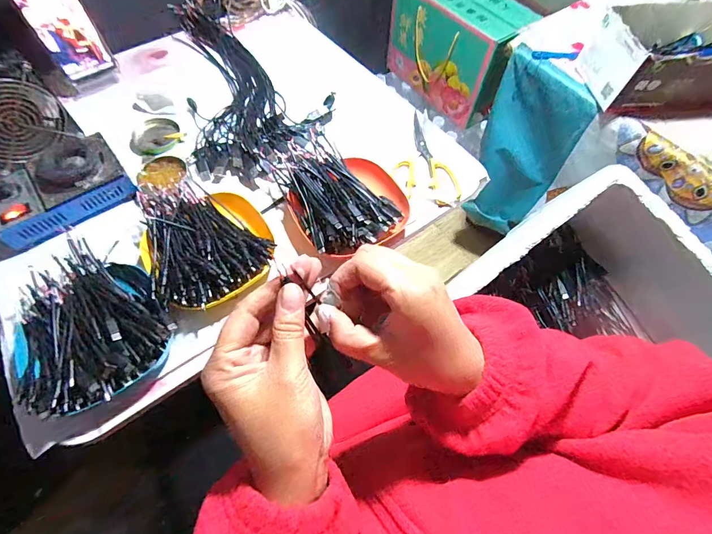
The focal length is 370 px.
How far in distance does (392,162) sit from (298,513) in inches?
17.28

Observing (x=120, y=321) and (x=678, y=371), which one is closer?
(x=678, y=371)

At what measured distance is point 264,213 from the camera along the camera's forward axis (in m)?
0.49

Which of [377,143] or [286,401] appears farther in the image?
[377,143]

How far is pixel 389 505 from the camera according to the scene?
27.8 centimetres

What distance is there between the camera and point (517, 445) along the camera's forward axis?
25.1 cm

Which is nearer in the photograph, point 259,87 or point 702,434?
point 702,434

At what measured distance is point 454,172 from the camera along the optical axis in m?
0.52

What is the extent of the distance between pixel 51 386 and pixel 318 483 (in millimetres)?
278

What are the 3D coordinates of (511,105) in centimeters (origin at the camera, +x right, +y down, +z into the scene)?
(29.6, -30.8, 69.7)

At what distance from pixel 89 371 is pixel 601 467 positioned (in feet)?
1.38

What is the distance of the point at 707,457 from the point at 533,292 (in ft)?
1.36

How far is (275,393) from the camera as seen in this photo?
22.1cm

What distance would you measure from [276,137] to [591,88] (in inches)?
19.65

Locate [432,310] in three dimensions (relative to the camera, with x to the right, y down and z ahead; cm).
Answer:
(4.9, 2.7, 23.7)

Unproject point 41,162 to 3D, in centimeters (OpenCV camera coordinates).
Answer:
(-38.3, -12.8, 45.0)

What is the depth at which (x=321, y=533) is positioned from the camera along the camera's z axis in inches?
8.83

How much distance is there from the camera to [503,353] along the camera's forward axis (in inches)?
10.54

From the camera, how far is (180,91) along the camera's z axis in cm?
59.0

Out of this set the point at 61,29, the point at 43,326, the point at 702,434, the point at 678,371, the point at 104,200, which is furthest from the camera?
the point at 61,29

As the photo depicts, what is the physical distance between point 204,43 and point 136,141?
0.25 meters

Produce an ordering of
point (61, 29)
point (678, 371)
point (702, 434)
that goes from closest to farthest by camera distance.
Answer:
point (702, 434), point (678, 371), point (61, 29)

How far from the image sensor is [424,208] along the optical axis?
0.49m
